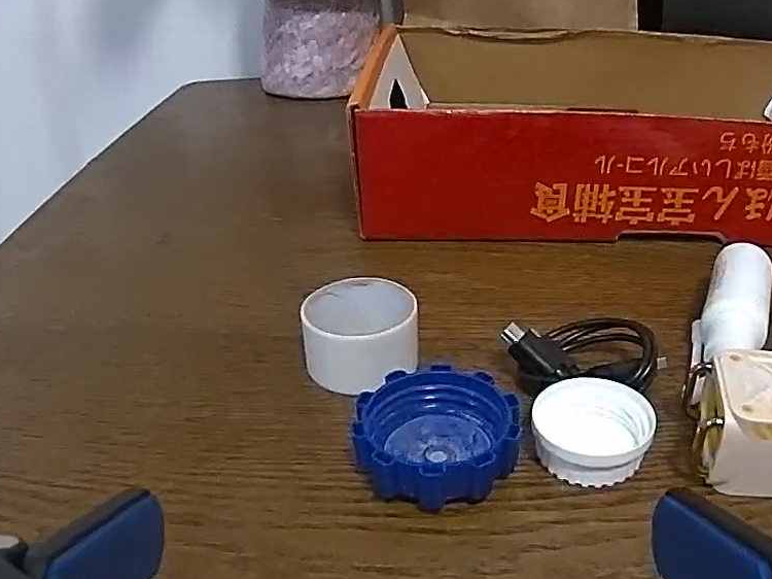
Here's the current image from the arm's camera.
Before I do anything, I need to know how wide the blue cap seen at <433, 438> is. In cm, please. Around 5.2 cm.
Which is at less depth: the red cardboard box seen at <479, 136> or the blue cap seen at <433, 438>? The blue cap.
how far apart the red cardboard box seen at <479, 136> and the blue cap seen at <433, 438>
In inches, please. Around 6.6 in.
